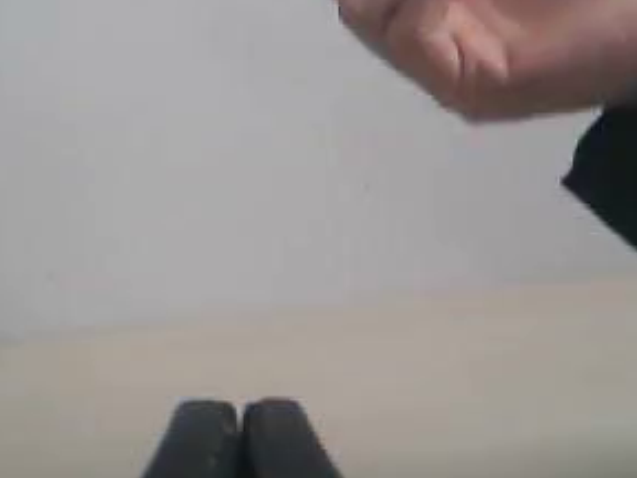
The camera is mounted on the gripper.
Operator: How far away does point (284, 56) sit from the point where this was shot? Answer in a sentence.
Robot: The distance between the lens and point (284, 56) is 0.674 metres.
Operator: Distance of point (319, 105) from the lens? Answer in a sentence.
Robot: The depth of point (319, 105) is 0.689 metres.
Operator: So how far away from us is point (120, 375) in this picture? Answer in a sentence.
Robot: From the viewpoint of this photo, point (120, 375) is 0.680 metres away.
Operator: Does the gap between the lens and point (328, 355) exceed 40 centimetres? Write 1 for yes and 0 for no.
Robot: 1
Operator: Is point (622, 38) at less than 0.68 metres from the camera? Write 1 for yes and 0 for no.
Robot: 1
